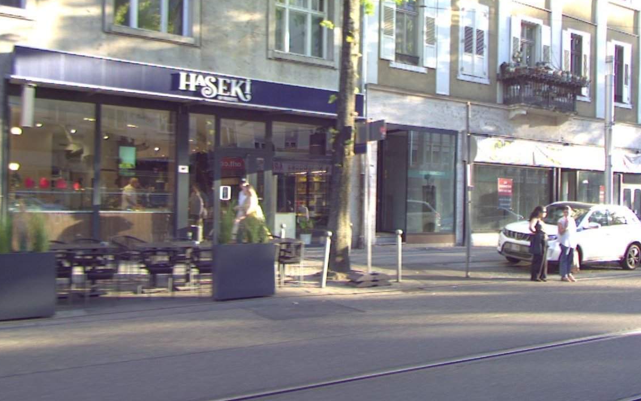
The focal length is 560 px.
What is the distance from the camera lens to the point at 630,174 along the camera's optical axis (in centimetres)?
2398

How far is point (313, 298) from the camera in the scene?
8.53 m

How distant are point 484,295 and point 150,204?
8334 millimetres

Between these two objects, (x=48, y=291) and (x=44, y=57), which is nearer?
(x=48, y=291)

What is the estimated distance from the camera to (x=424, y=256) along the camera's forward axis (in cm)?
1396

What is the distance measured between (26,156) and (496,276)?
13.7m

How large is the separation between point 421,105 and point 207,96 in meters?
7.29

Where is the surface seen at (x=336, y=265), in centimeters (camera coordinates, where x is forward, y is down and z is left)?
(1091, 123, -30)

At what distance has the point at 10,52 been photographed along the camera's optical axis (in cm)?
1036

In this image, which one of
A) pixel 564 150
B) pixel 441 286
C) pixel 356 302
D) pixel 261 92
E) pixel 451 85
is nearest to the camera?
pixel 356 302

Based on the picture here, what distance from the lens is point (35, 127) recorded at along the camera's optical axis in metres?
16.5

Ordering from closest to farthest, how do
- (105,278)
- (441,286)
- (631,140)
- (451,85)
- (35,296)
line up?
(35,296), (105,278), (441,286), (451,85), (631,140)

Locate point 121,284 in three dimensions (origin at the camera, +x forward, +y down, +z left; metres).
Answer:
(9.17, 1.35, 3.34)

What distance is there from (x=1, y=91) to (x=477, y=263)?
11.1 m

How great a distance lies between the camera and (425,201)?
18.8 meters

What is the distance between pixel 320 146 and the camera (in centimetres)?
1637

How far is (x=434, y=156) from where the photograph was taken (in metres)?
18.6

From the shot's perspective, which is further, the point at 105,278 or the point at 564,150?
the point at 564,150

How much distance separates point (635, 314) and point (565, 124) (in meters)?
14.5

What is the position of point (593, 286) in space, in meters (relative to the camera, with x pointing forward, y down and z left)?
(10.43, 1.51, -4.98)

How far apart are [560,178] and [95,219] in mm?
17129

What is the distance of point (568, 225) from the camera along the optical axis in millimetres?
12191

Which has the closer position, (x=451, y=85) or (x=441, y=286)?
(x=441, y=286)
